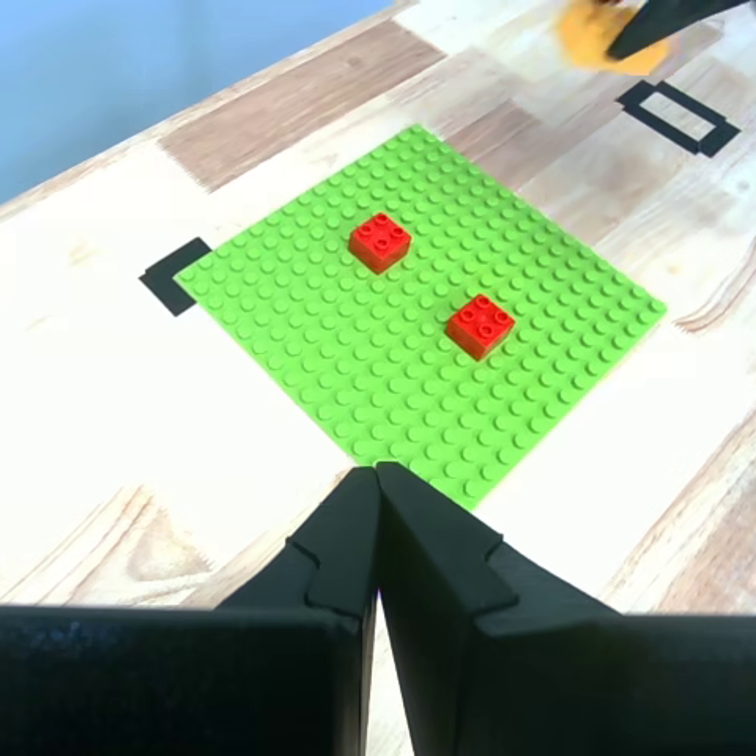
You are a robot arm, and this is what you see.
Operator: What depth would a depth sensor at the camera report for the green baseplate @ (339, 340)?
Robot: 417 mm.
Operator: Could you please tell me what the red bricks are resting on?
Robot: The red bricks are on the green studded baseplate.
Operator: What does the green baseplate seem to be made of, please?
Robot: It seems to be made of plastic.
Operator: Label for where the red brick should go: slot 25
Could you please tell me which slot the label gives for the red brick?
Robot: The label gives slot 25 for the red brick.
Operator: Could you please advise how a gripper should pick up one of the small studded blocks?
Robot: Grip it gently on two opposite sides and lift it straight up.
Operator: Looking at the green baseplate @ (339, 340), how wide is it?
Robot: 255 mm.
